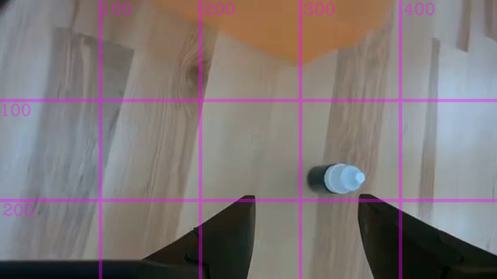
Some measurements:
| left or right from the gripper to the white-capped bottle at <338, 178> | Right. |
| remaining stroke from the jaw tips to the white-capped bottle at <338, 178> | 2 in. |
